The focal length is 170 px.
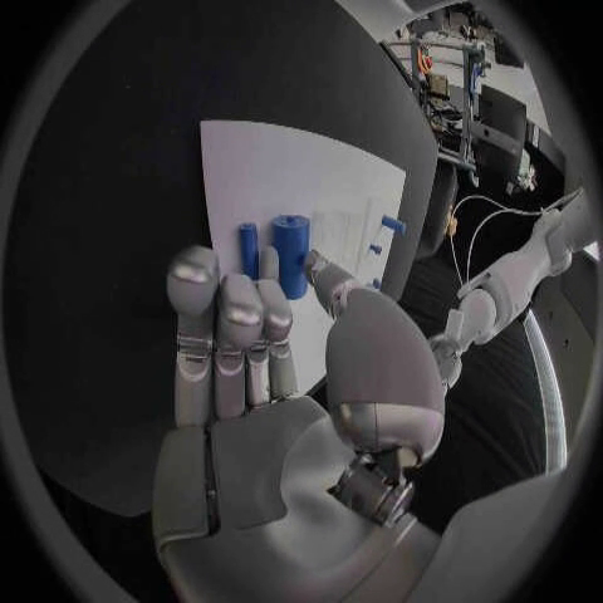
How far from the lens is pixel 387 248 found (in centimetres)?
33.8

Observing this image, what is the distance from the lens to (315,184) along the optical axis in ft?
0.50

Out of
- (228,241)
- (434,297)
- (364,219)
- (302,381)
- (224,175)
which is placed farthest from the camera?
(434,297)

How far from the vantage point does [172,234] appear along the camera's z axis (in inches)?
3.87

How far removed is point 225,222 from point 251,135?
58 mm

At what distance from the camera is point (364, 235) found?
243 millimetres

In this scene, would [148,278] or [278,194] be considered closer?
[148,278]

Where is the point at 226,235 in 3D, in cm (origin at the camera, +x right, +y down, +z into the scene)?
(-5.4, -4.1, 12.1)

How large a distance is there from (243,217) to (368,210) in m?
0.19

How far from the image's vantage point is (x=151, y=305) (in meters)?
0.10

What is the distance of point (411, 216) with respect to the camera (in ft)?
1.32

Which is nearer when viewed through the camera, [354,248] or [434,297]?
[354,248]

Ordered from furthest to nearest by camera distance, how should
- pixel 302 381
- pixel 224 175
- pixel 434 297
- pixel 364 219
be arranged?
pixel 434 297 > pixel 302 381 > pixel 364 219 > pixel 224 175

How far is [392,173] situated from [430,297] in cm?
185.7

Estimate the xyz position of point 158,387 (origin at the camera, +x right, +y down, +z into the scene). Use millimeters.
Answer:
(-143, 73, 132)

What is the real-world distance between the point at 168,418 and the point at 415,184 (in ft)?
2.04

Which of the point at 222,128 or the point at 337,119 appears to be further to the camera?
the point at 337,119

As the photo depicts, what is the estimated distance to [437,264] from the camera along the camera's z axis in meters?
2.15

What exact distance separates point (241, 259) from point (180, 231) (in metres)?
0.05

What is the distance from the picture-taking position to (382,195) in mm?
238

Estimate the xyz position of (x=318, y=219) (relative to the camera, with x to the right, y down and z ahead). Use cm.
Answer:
(2.4, -7.0, 17.3)

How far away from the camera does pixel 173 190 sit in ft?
0.28

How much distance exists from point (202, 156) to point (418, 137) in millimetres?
457
